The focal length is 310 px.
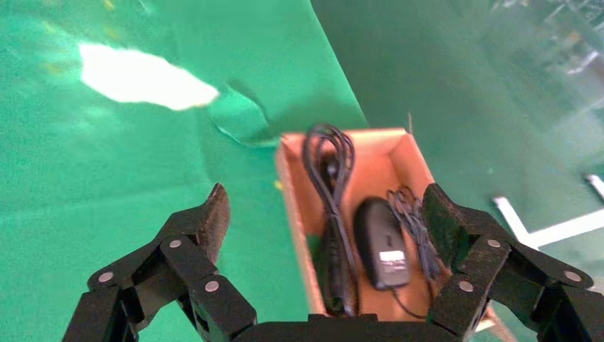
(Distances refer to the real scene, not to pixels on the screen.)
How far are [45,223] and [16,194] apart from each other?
4.0 centimetres

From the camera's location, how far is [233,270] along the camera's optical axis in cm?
31.5

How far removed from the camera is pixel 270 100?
445 mm

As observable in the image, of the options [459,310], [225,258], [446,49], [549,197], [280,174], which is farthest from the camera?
[446,49]

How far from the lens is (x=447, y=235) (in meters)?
0.123

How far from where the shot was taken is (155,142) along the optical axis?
35.7 cm

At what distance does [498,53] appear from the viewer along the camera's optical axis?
220.4 centimetres

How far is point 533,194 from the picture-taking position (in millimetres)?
1590

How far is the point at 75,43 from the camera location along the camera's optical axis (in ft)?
1.269

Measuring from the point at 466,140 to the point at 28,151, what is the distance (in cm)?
176.1

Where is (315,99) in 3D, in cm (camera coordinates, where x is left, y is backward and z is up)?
(-1.8, -47.6, 11.5)

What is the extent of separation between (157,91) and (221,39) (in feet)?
0.469

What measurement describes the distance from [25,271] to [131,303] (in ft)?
0.847

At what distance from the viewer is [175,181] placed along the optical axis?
34.3 centimetres

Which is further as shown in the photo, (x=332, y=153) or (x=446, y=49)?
(x=446, y=49)

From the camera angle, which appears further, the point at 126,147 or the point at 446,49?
the point at 446,49

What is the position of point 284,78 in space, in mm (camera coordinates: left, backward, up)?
(30, -477, 148)

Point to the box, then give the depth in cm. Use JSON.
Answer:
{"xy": [398, 154], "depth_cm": 44.3}
